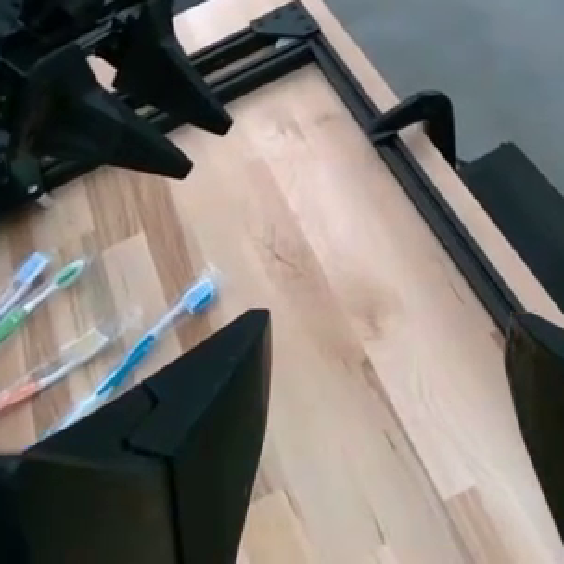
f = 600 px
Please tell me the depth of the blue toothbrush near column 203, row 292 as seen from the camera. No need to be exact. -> 0.50 meters
